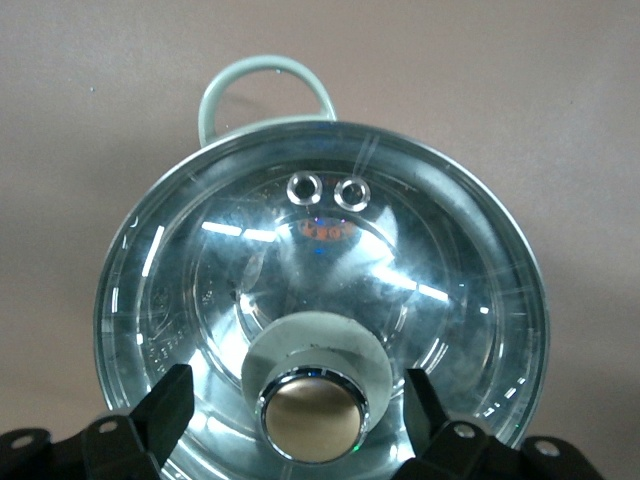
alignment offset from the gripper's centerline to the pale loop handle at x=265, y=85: 3.5 cm left / 17.4 cm up
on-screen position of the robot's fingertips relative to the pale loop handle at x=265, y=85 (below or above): below
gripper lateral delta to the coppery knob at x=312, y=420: 0.6 cm right
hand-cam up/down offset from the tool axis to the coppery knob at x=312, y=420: 0.4 cm down
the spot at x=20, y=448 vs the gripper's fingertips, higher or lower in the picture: lower
